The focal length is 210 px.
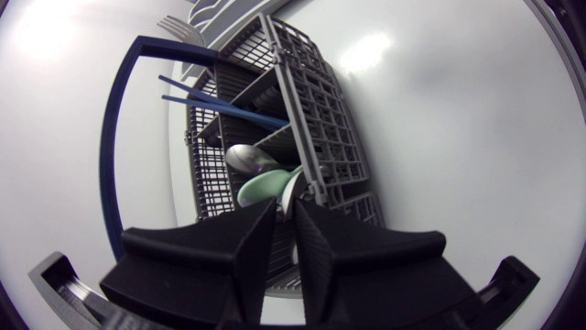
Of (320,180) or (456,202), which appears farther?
(456,202)

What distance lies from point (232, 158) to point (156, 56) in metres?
0.119

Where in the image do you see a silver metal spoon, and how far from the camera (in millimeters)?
(252, 158), 155 millimeters

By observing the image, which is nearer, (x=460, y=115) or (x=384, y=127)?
(x=460, y=115)

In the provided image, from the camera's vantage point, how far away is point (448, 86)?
14.8cm

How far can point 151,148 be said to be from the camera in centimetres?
58.4

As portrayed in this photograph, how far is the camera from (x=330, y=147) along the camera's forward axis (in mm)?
139

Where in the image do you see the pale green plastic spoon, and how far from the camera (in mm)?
(261, 190), 110 mm

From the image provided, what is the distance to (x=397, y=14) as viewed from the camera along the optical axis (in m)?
0.178

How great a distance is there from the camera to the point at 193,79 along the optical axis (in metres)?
0.514

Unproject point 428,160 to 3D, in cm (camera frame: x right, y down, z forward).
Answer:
(13.6, 1.1, 16.1)

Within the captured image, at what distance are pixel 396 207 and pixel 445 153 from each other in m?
0.072

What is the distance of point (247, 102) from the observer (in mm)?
183

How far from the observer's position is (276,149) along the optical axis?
165mm

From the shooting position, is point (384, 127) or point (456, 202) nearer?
point (456, 202)

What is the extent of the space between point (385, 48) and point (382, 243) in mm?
221

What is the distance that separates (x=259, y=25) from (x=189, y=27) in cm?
7.3

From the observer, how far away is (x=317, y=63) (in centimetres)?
18.7

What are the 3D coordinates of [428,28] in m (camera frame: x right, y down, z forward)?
(0.156, -0.131, 0.156)
